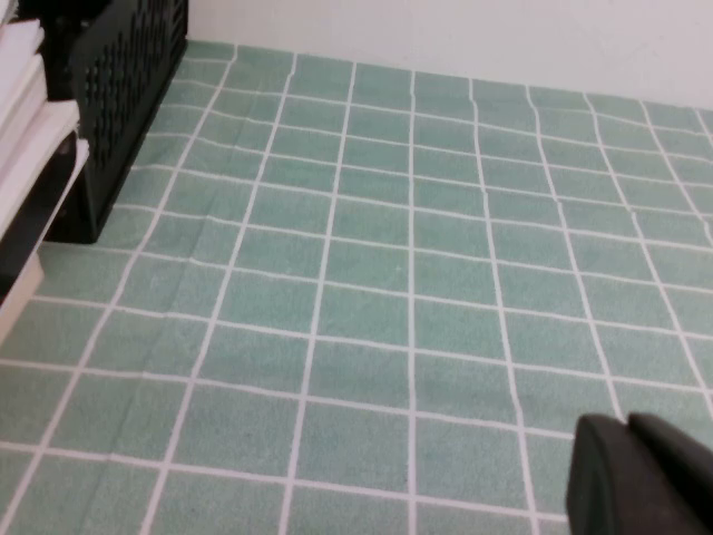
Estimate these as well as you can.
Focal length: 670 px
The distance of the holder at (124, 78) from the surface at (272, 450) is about 0.22 metres.
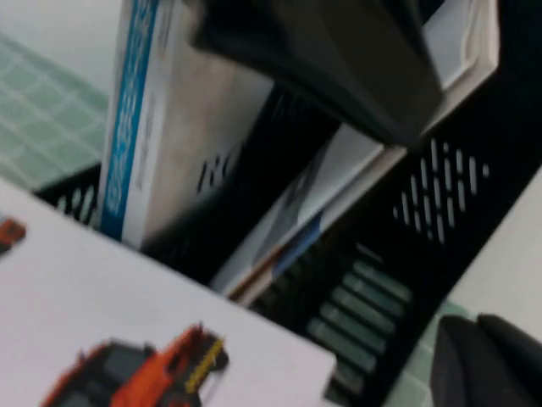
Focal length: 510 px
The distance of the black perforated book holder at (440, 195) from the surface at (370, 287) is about 0.11 metres.
